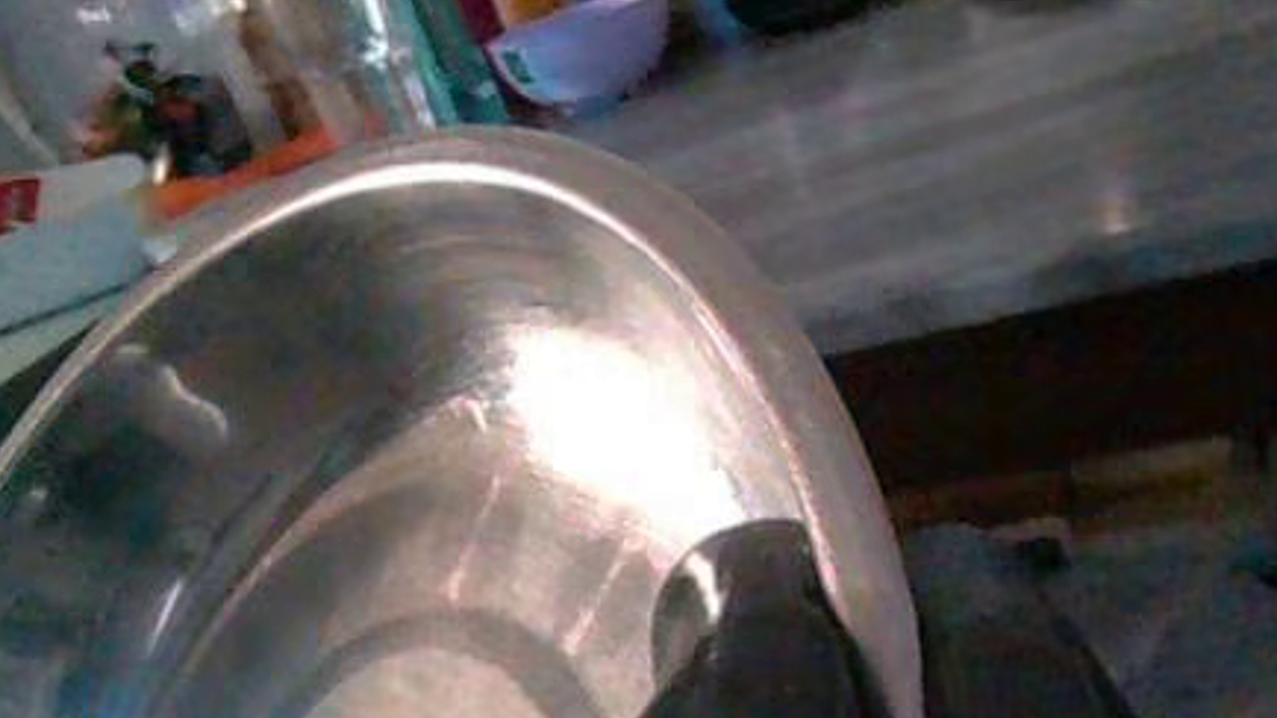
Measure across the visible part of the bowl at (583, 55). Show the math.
Actual size ≈ 11.9 cm
Edges: (511, 84), (667, 22)
Size in the image = √((667 - 511)² + (84 - 22)²) = 168 px
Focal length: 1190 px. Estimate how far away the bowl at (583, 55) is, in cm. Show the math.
Depth = focal length × actual size / size in the image = 1190 × 11.9 / 168 = 84.3 cm
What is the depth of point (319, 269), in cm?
14.9
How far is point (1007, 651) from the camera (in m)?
0.073
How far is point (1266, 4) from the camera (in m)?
0.522
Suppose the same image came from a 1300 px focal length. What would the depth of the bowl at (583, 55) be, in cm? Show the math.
Depth = focal length × actual size / size in the image = 1300 × 11.9 / 168 = 92.1 cm
